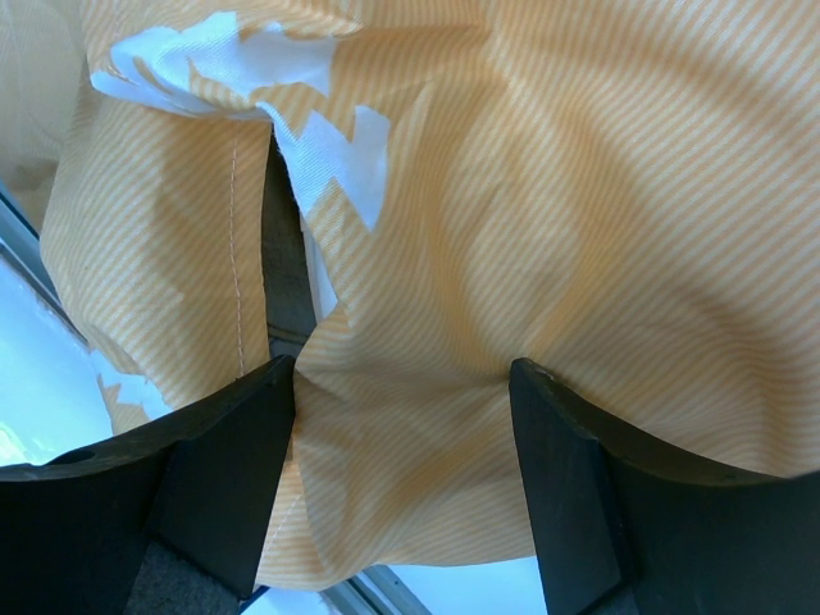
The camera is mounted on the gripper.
How far left/right must the TCP travel to sit in line with the fabric seen at (570, 186)? Measure in m. Tell me briefly. Answer: It's 0.042 meters to the right.
how far ahead of the gripper tips is the fabric seen at (570, 186) along its axis
Measure in m. Tell me briefly. Answer: Something like 0.018 meters.
